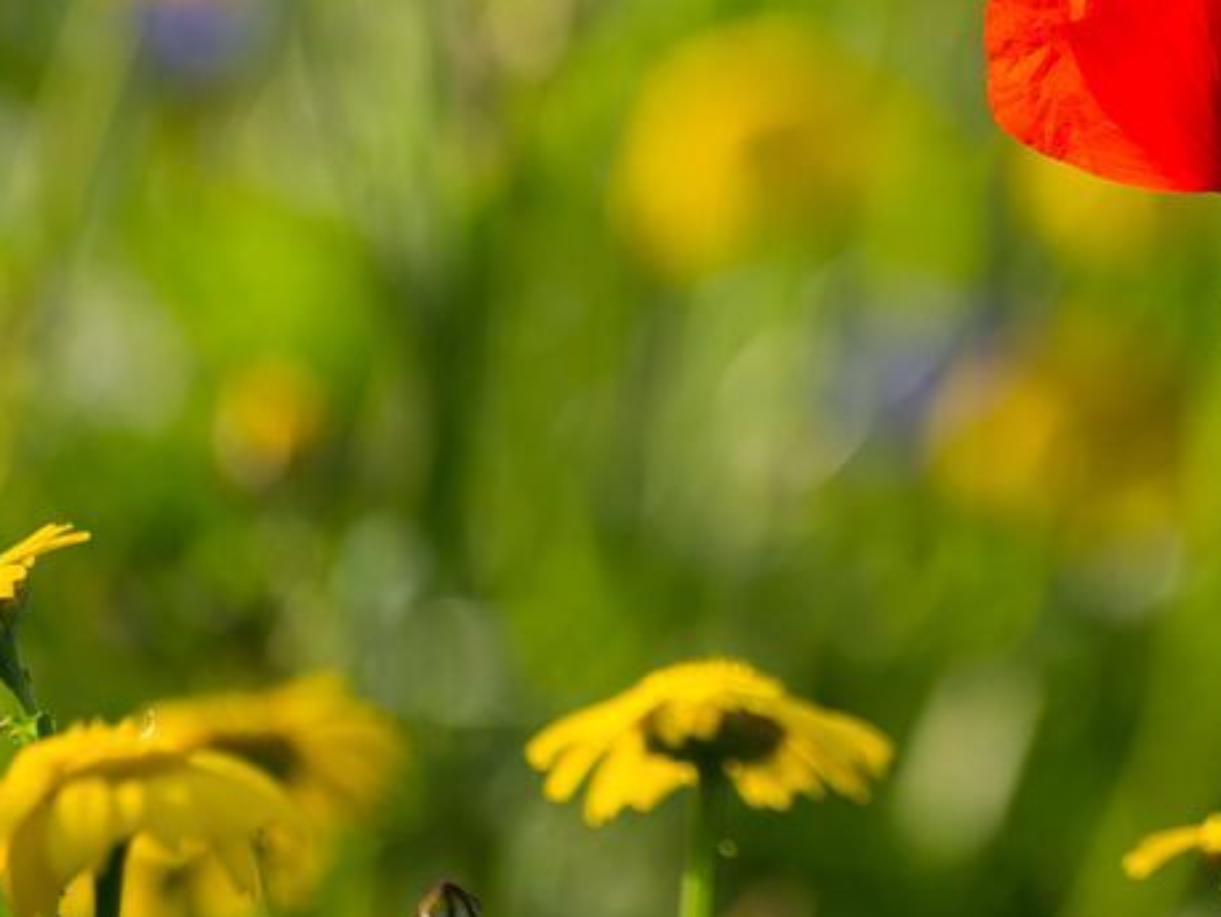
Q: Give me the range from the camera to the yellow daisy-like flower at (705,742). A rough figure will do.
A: 539 mm
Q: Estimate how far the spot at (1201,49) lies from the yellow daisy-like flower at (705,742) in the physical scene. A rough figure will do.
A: 101 mm
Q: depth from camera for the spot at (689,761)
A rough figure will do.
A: 540 mm
